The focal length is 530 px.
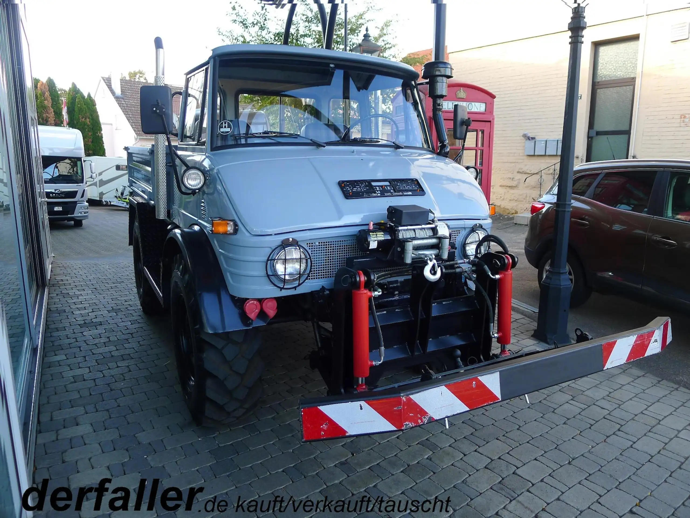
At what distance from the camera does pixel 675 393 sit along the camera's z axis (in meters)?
4.40

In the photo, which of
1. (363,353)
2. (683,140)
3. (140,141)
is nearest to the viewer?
(363,353)

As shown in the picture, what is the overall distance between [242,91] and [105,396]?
267cm

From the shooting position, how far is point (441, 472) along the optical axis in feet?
10.9

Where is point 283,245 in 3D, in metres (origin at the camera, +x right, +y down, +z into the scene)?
(-0.36, -0.08, 3.08)

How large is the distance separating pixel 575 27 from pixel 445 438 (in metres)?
3.97

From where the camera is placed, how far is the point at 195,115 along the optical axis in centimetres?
432

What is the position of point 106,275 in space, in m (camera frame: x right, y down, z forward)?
(-3.87, 0.27, 8.57)

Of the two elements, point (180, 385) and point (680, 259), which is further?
point (680, 259)

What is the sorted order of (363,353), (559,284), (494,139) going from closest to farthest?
(363,353), (559,284), (494,139)

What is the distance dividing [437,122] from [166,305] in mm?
2827

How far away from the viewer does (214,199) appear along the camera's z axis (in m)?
3.43

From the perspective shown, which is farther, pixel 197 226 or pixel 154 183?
pixel 154 183

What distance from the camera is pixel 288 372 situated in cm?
479

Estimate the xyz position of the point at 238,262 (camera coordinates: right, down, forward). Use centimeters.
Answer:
(-63, 2, 312)

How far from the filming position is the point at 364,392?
2.67m

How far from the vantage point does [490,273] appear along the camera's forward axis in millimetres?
3324

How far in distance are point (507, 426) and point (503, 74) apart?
12.1 metres

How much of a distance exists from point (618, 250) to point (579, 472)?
3.10 meters

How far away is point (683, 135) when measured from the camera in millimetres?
10742

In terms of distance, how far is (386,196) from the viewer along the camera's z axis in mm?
3436

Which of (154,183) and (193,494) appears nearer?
(193,494)

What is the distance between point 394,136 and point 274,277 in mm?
1854
